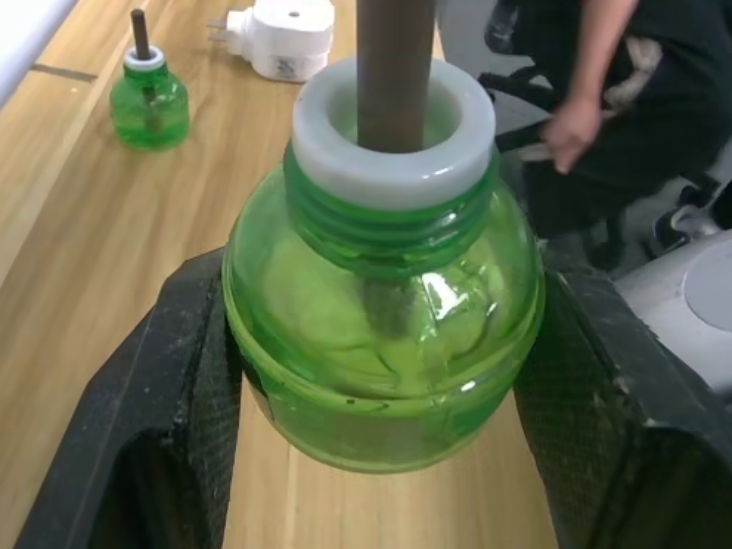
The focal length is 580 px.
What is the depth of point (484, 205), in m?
0.066
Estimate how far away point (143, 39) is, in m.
0.254
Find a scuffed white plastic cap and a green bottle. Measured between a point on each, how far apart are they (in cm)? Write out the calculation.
Scuffed white plastic cap: pixel (363, 177), depth ≈ 5.8 cm
Green bottle: pixel (384, 273), depth ≈ 6.5 cm
Difference across the image ≈ 1.1 cm
Depth difference = 6.5 - 5.8 = 0.7 cm
Total distance = √(difference across the image² + depth difference²) = √(1.1² + 0.7²) = 1.3 cm
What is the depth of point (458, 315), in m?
0.068
